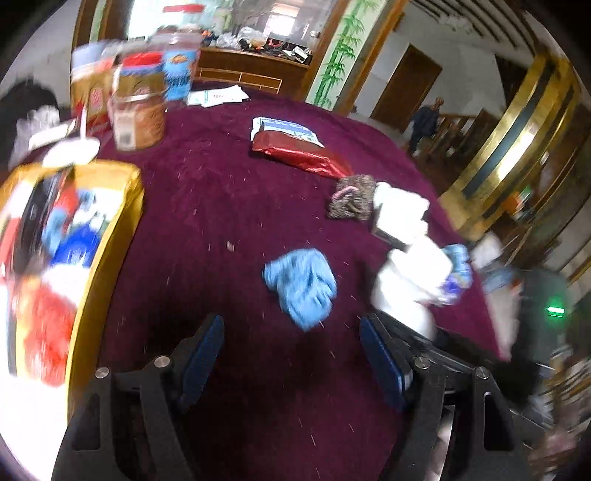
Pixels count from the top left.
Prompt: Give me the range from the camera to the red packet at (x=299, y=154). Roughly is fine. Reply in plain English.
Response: The red packet at (x=299, y=154) has a depth from the camera of 305mm.

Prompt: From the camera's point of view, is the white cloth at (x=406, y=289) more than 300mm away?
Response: No.

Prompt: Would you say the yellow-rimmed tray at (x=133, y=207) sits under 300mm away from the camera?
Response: Yes.

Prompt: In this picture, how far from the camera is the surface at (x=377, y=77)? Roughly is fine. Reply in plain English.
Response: The distance between the lens and the surface at (x=377, y=77) is 3077mm.

